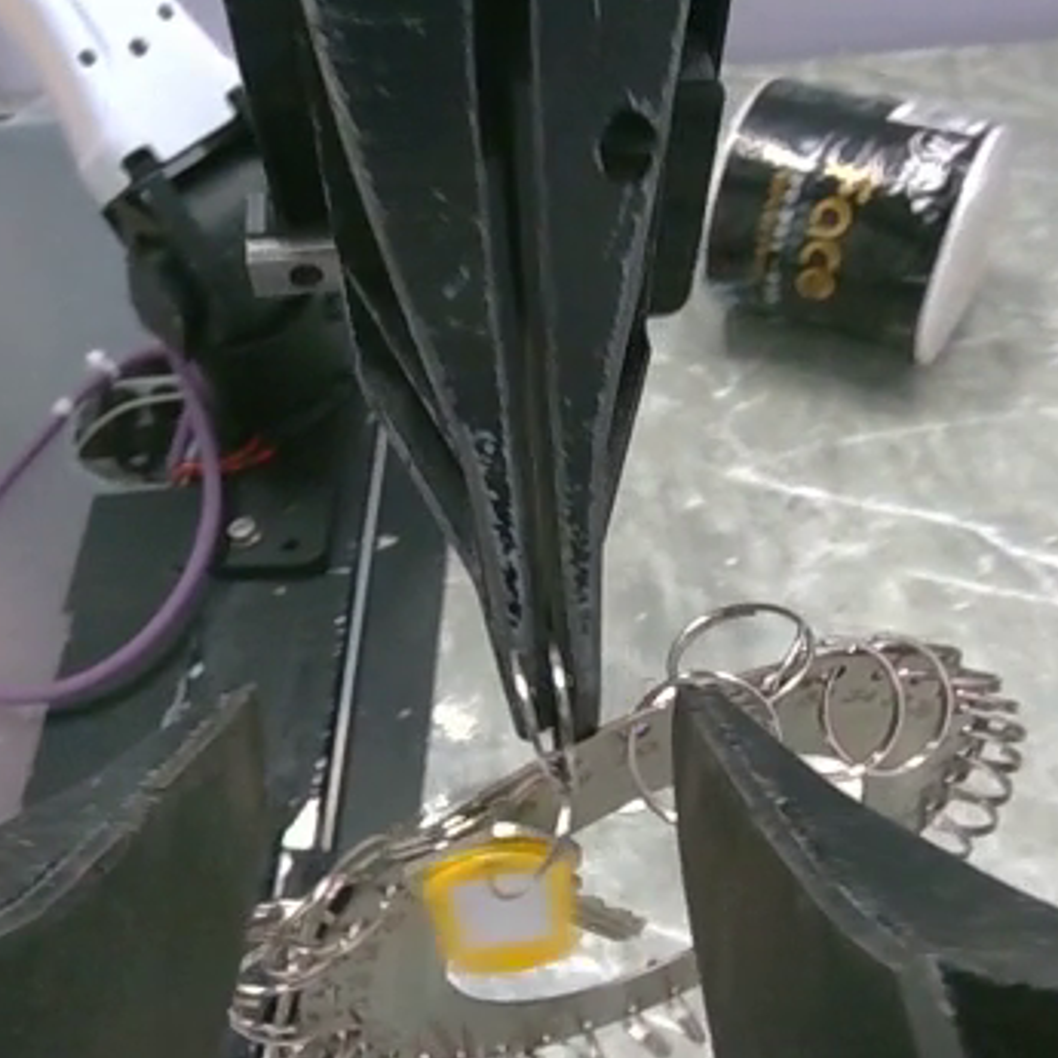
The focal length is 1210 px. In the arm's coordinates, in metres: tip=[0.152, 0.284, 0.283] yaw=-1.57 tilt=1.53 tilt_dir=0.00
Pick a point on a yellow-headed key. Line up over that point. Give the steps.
Yellow-headed key: pixel (501, 915)
Spot straight below the gripper: (501, 835)
Error right in the image ≈ -0.001 m
Error up in the image ≈ -0.008 m
Image right, in the arm's axes = (cos(yaw), sin(yaw)) = (cos(-1.57), sin(-1.57)) = (0.001, -1.000)
Image up, in the arm's axes = (-sin(yaw), cos(yaw)) = (1.000, 0.001)
Move = error right · image right + error up · image up = -0.001 · (0.001, -1.000) + (-0.008) · (1.000, 0.001) = (-0.008, 0.001) m
New position = tip + move = (0.152, 0.284) + (-0.008, 0.001) = (0.144, 0.285) m
Length of the move = √((-0.008)² + 0.001²) = 0.008 m
Lined up before the move (within 0.02 m)? 0.008 < 0.02, so yes
